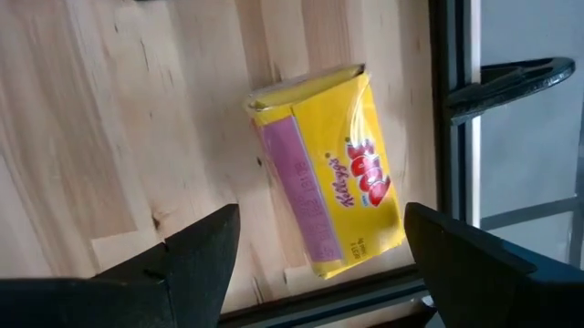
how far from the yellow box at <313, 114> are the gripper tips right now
38 mm in a straight line.

